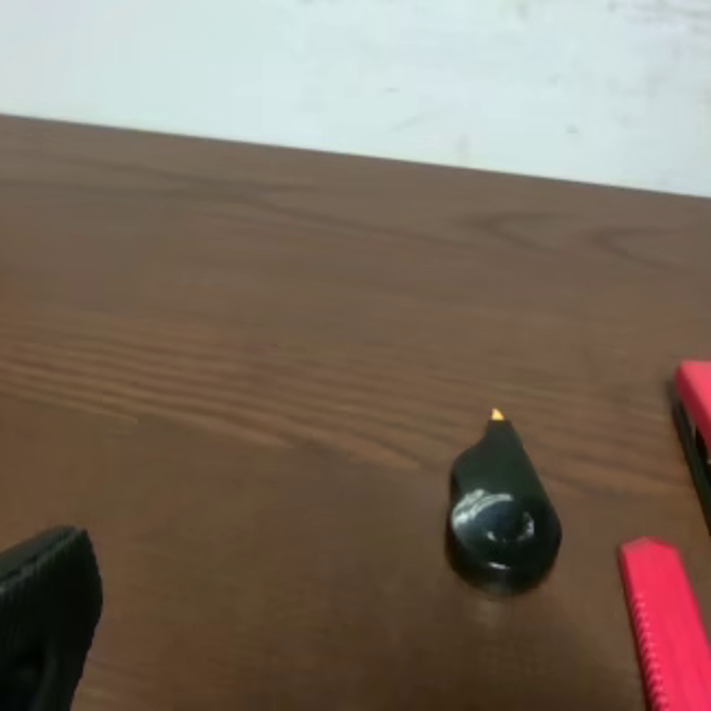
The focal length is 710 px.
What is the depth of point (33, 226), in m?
0.492
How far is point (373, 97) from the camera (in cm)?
59.7
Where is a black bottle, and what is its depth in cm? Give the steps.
Location: (502, 521)
Edges: (462, 453), (528, 589)
Span in pixels = √((528 − 462)² + (589 − 453)²) = 151 px
Actual span ≈ 6.2 cm
Depth = focal length × actual span / span in pixels = 710 × 6.2 / 151 = 29.2 cm
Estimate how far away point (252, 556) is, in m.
0.284
